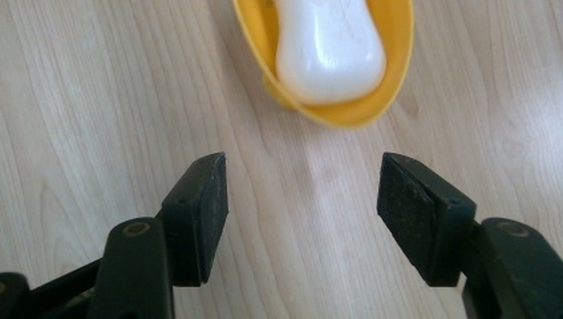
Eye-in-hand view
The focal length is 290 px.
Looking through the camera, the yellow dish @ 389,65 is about 137 mm away.
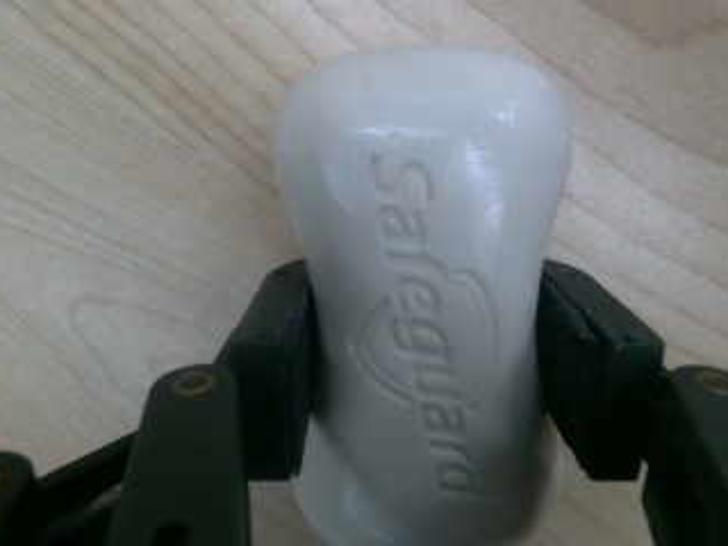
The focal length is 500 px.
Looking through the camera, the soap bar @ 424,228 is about 64 mm away.
